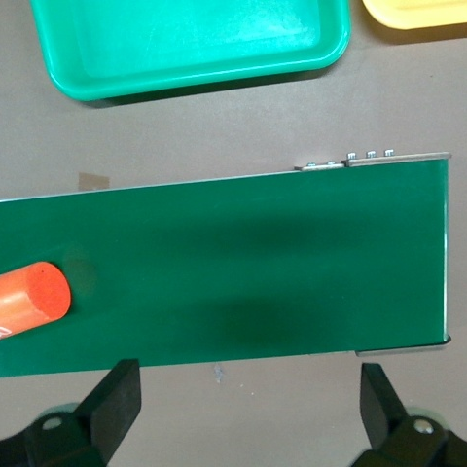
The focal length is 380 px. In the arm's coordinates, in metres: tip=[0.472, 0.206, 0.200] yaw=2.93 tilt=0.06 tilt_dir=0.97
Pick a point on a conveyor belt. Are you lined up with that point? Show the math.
Conveyor belt: pixel (256, 272)
Where the gripper would land: (267, 281)
Error right in the image ~ -0.009 m
Error up in the image ~ 0.007 m
Image right, in the arm's axes = (cos(yaw), sin(yaw)) = (cos(2.93), sin(2.93)) = (-0.978, 0.210)
Image up, in the arm's axes = (-sin(yaw), cos(yaw)) = (-0.210, -0.978)
Move = error right * image right + error up * image up = -0.009 * (-0.978, 0.210) + 0.007 * (-0.210, -0.978) = (0.007, -0.009) m
Goal = tip + move = (0.472, 0.206) + (0.007, -0.009) = (0.479, 0.197) m
Length of the move = sqrt(0.007**2 + (-0.009)**2) = 0.011 m
Lined up (within 0.02 m)? 0.011 < 0.02, so yes
